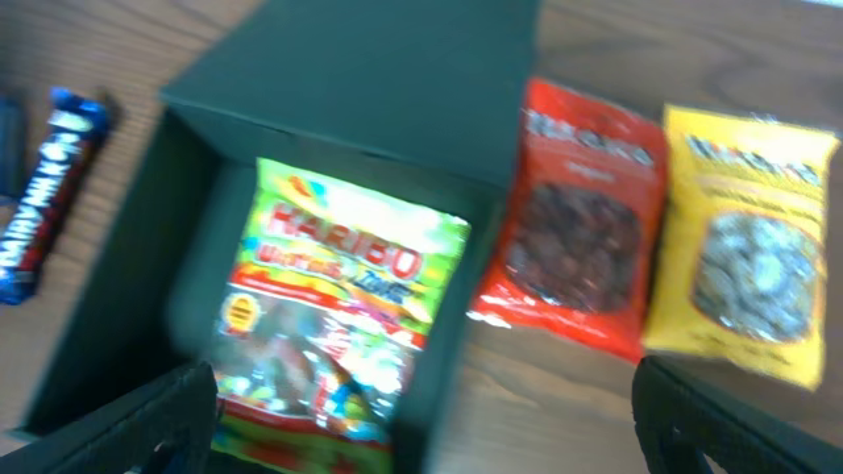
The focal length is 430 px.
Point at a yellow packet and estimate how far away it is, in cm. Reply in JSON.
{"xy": [739, 298], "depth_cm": 25.9}
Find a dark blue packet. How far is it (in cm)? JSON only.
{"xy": [81, 119], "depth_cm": 29.5}
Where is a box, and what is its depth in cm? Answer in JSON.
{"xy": [361, 90], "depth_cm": 25.7}
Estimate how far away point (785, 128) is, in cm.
28.8
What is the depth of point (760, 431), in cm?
6.1
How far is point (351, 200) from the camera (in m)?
0.286
